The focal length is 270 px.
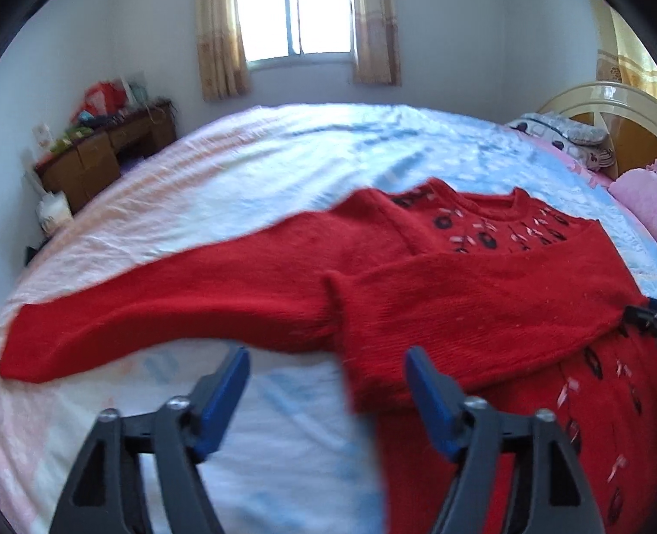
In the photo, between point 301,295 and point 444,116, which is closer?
point 301,295

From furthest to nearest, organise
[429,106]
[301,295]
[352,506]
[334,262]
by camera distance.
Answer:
1. [429,106]
2. [334,262]
3. [301,295]
4. [352,506]

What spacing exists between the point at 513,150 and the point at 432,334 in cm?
71.3

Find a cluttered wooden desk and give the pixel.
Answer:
[103,150]

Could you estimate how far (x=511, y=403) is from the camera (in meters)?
0.104

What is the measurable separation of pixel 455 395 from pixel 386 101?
2.123 meters

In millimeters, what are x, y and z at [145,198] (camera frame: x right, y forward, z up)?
(-280, 326, 110)

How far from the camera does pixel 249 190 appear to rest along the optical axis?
12.95 inches

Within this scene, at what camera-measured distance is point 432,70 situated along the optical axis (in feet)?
4.834

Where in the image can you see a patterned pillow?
[566, 133]

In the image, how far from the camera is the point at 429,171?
14.46 inches

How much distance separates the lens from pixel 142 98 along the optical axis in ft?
5.055

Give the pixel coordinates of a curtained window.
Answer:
[299, 25]

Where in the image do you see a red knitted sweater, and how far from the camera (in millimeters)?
(484, 298), 148 millimeters

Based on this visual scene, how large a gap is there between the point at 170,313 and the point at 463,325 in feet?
0.606

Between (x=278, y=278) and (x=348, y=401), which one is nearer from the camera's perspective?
(x=348, y=401)

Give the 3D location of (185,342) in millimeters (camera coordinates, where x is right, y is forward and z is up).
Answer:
(-95, 152, -49)

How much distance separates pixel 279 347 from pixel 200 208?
9.12 inches

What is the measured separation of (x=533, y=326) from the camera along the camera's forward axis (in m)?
0.133

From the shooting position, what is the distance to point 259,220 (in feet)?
0.873

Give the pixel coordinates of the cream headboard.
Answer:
(613, 103)

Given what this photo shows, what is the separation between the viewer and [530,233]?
234 mm
